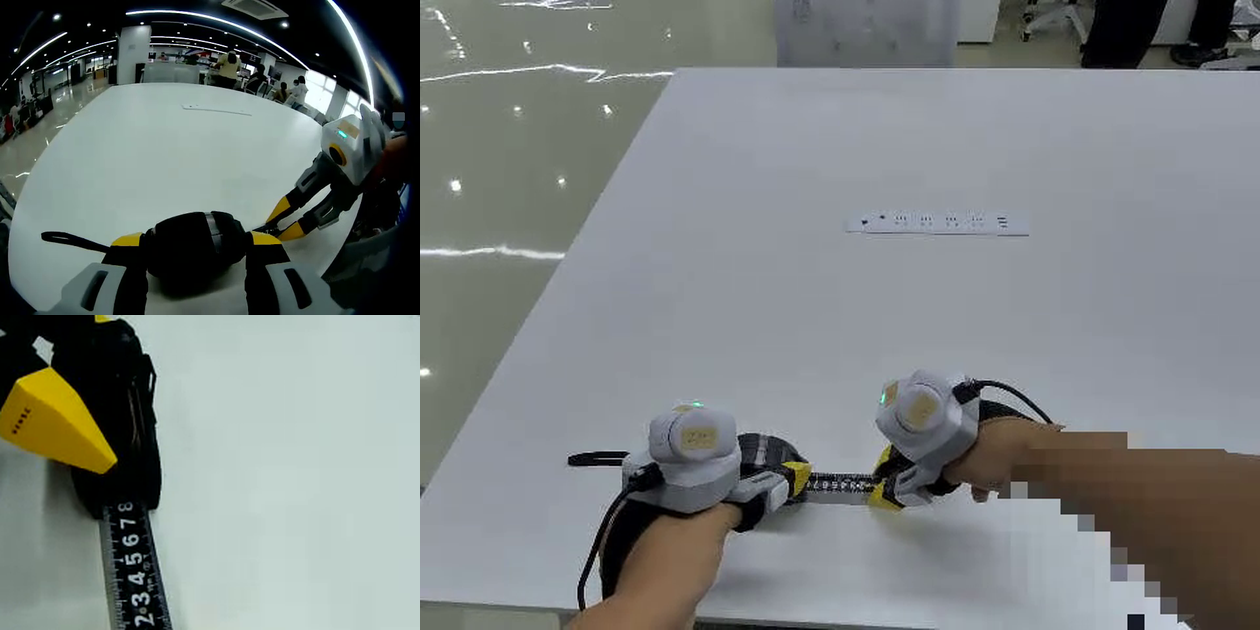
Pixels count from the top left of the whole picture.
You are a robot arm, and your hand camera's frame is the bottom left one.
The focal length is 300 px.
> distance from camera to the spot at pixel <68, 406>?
10.0 centimetres.
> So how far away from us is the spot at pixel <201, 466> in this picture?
18.4 centimetres.
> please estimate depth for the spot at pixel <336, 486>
18.4 centimetres.
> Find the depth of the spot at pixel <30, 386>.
8.8 centimetres.
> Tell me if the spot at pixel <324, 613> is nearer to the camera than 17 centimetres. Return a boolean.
True
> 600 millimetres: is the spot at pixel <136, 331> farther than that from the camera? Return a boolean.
False
